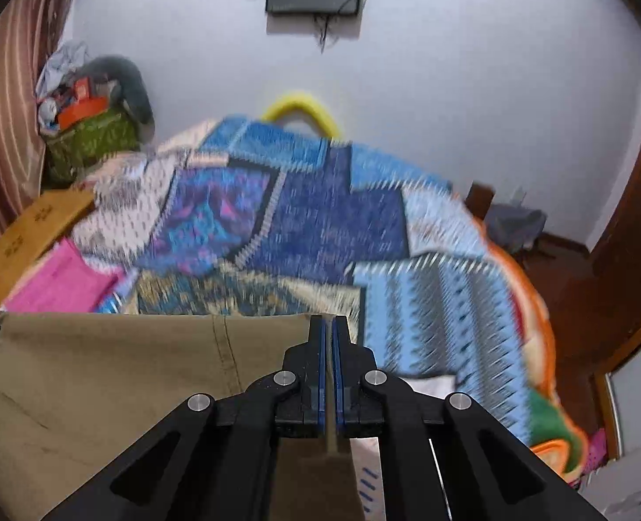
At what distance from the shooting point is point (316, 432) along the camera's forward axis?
0.213 ft

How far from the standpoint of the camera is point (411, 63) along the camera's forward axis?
0.918m

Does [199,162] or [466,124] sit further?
[466,124]

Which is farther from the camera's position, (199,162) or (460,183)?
(460,183)

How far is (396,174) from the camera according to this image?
43.1 cm

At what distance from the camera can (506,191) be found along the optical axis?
126.1 cm

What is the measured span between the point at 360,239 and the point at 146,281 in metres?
0.269

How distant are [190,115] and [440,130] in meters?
1.296

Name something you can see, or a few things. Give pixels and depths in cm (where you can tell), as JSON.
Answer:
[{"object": "yellow hoop", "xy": [302, 107]}, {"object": "patchwork quilt", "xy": [332, 231], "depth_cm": 37.6}]

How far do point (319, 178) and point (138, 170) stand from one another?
1.362ft

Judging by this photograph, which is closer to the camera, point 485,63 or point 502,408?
point 502,408

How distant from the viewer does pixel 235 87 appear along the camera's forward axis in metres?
1.086

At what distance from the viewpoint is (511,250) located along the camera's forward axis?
1.072 meters

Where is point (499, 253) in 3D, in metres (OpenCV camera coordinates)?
(0.256, -0.010, 0.329)

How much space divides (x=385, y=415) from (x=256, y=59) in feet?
4.525

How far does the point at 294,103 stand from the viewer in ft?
3.631

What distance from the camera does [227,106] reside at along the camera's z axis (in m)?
1.154

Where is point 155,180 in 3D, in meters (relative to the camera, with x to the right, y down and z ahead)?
(-0.334, -0.160, 0.457)
